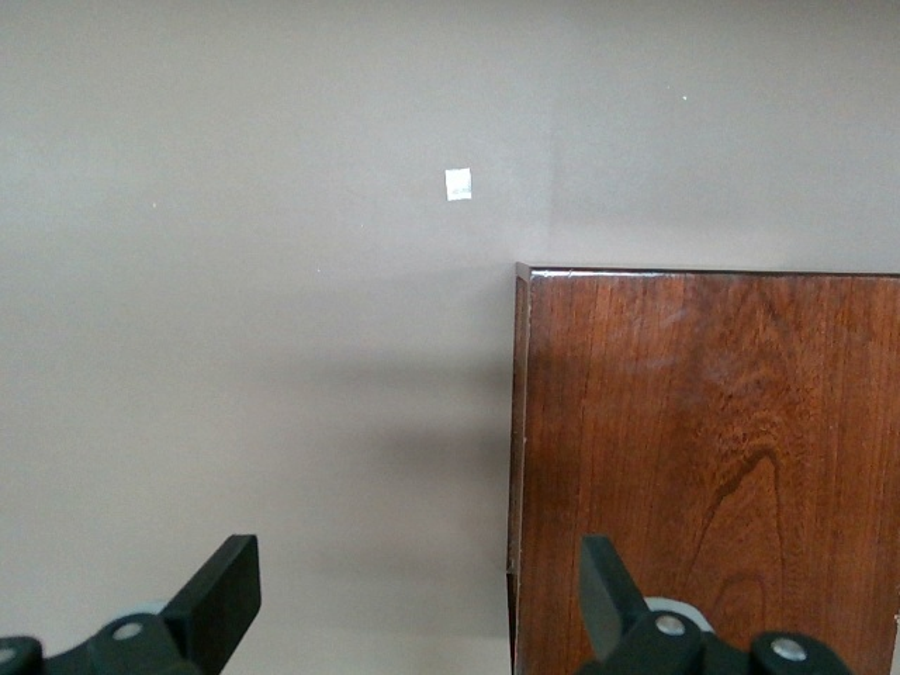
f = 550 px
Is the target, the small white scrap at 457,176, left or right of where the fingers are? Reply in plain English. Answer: To center on the small white scrap at 457,176, the arm must translate right.
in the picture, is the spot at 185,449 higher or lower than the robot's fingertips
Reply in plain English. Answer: In the picture, the spot at 185,449 appears higher than the robot's fingertips.
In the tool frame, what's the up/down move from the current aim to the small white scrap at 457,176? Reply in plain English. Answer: In the gripper frame, the vertical correction needed to align with the small white scrap at 457,176 is 19.5 cm up.
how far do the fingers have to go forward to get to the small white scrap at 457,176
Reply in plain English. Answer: Along the tool axis, the small white scrap at 457,176 sits beyond the tool tip by 39.7 cm.
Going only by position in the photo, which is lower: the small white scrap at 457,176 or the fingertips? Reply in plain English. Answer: In the photo, the fingertips appear lower than the small white scrap at 457,176.
